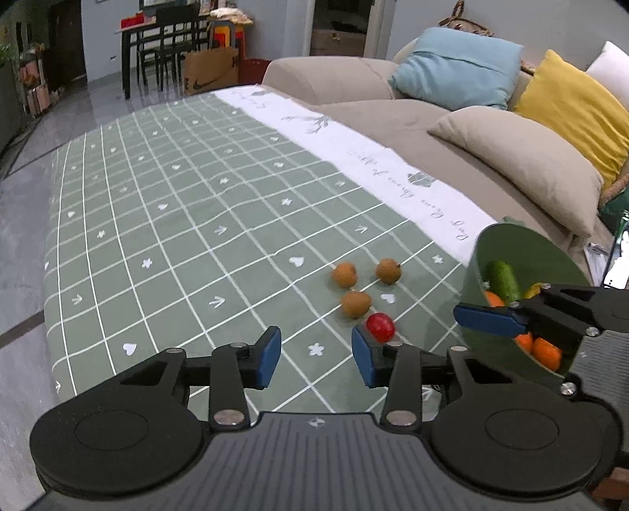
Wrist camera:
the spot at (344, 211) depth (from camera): 0.385 metres.
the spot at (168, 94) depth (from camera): 2.040 metres.
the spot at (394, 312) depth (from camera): 0.284 metres.
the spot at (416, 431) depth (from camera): 0.056 metres.
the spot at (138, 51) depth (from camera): 2.178 metres.
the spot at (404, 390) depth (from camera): 0.072 metres.
